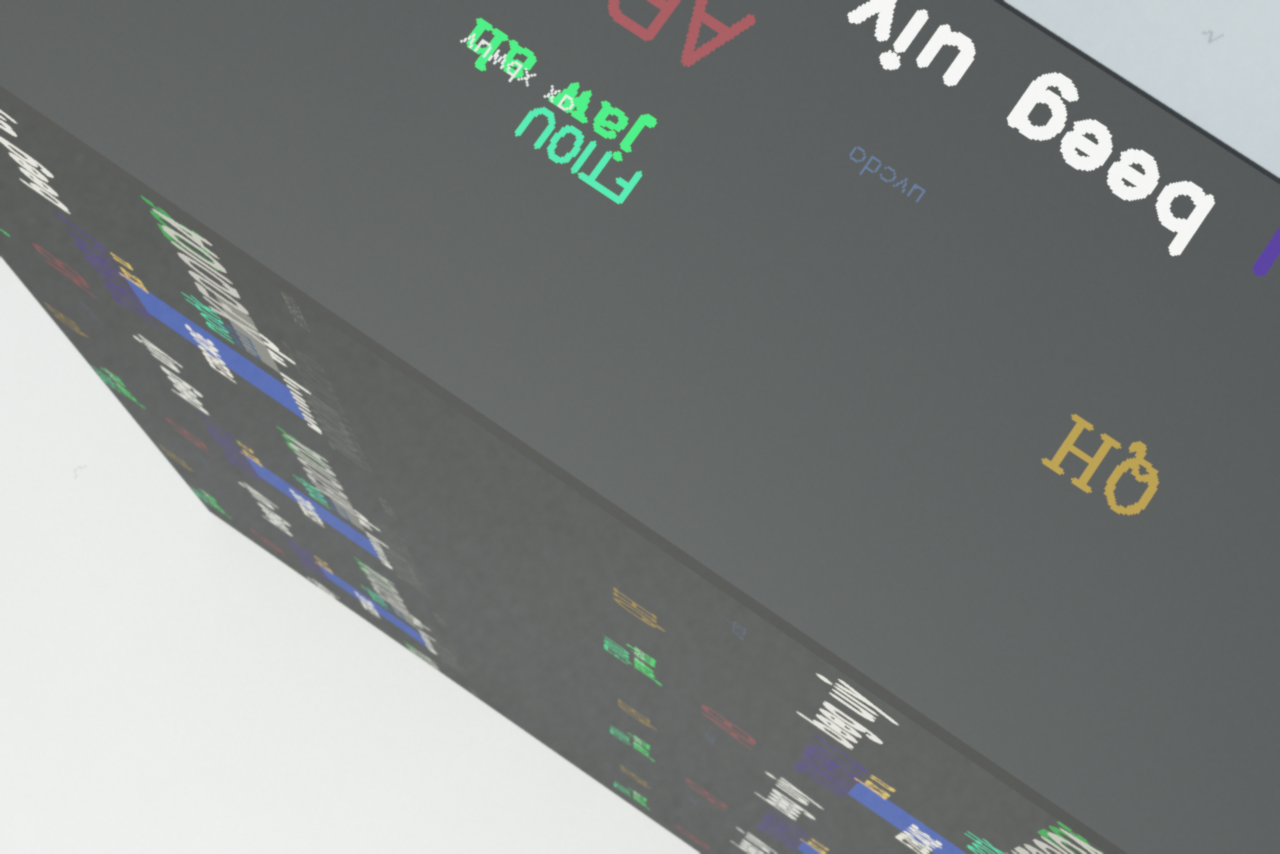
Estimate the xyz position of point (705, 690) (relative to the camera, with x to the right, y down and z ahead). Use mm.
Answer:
(7, 27, 289)

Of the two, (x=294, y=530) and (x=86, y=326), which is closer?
(x=86, y=326)

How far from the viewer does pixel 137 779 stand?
1.671 feet

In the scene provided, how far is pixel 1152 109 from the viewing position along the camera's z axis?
9.17 inches

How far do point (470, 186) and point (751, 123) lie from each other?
24 millimetres

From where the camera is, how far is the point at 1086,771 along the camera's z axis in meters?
0.221

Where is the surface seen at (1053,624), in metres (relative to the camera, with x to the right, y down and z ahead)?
(0.033, 0.016, 0.224)

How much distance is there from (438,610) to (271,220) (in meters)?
0.176

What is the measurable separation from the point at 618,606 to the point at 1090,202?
68mm

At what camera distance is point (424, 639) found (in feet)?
1.530

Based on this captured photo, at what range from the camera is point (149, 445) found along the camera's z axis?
0.522m

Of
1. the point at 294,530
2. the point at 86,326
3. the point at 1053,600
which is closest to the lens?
the point at 1053,600

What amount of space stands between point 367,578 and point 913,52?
21.3 cm

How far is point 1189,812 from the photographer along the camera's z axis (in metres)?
0.221

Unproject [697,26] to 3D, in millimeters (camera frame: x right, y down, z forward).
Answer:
(5, -34, 234)

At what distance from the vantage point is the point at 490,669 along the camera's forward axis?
0.436 metres

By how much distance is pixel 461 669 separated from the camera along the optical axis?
1.554ft

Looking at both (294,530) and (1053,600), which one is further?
(294,530)

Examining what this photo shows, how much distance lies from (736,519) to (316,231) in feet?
0.138

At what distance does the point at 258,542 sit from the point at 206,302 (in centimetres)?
24.8

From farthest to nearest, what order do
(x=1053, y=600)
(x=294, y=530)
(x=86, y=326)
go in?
(x=294, y=530), (x=86, y=326), (x=1053, y=600)

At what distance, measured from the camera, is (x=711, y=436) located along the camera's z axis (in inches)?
8.94
